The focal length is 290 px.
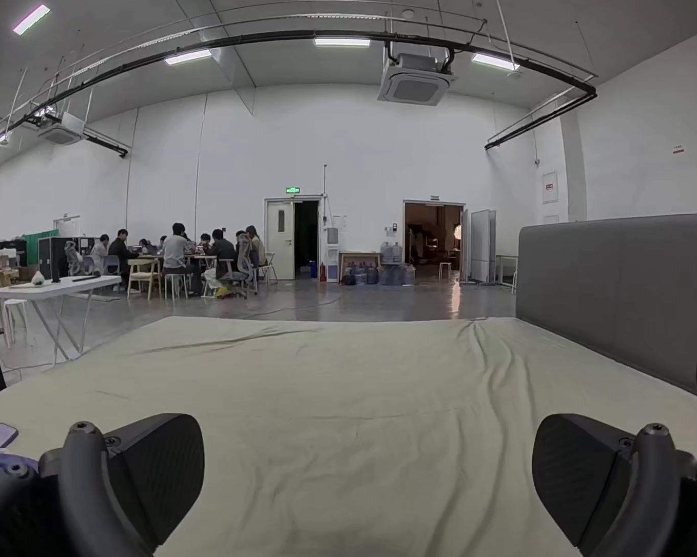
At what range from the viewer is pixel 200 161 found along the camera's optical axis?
6774 mm

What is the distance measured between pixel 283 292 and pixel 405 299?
230.8cm

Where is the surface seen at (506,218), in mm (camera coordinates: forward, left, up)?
(7191, -4348, 1665)

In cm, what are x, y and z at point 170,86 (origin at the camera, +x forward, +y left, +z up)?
(581.5, 487.5, 510.4)

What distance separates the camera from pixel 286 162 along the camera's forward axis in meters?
6.891

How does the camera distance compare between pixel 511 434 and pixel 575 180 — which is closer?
pixel 511 434

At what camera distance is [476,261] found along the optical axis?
677.4cm

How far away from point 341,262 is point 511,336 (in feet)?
18.875

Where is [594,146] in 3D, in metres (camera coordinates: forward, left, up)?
(5.109, -6.173, 3.329)

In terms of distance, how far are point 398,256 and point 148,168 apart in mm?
7373

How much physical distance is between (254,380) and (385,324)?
0.767m

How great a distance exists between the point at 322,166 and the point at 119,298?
5446 mm

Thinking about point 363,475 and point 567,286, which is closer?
point 363,475

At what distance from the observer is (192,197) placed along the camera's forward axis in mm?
6875

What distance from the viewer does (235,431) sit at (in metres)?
0.534

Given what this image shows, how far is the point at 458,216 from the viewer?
24.859ft

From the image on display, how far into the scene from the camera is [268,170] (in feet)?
22.627

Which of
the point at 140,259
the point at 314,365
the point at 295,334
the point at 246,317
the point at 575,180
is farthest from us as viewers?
the point at 575,180

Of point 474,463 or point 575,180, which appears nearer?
point 474,463

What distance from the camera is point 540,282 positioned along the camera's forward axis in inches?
47.67

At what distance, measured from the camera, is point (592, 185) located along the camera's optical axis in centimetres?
548.7

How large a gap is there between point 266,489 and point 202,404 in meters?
0.336

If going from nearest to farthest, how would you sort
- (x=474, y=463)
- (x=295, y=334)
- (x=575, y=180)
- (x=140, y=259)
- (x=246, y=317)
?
(x=474, y=463)
(x=295, y=334)
(x=246, y=317)
(x=140, y=259)
(x=575, y=180)
